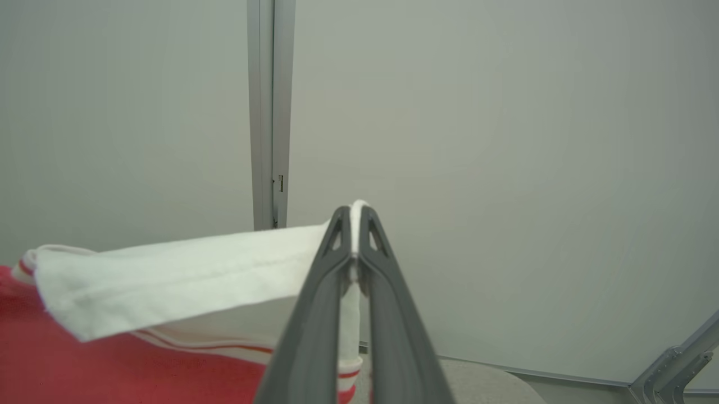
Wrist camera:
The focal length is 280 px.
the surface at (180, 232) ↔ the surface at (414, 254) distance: 49.2 centimeters
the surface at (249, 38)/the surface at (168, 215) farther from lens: The surface at (168, 215)
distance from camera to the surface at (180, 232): 56.7 centimeters
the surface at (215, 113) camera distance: 46.1 centimeters
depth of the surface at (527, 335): 67.0 centimeters
